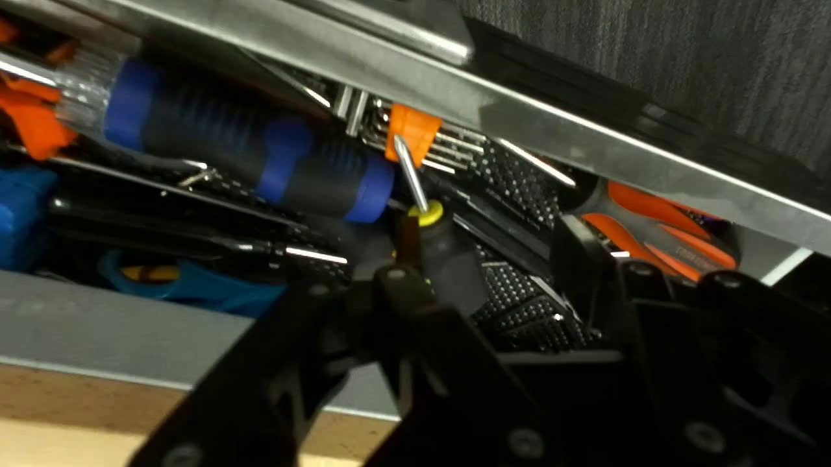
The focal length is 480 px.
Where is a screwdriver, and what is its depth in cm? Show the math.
Position in the image: (134, 106)
Endpoints: (182, 158), (208, 85)
Span in pixels = sqrt((208 - 182)**2 + (158 - 85)**2) = 77 px
Real span ~ 3.0 cm
Distance = focal length * real span / span in pixels = 480 * 3.0 / 77 = 18.7 cm
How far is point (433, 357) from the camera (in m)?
0.085
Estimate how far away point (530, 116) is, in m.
0.154
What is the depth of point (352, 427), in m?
0.195
